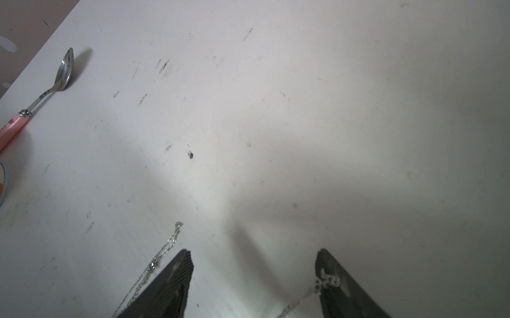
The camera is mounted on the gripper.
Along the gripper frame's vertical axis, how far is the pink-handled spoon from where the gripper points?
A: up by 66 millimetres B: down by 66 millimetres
A
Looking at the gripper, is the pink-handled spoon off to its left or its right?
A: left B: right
A
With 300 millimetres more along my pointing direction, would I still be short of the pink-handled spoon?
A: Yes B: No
B
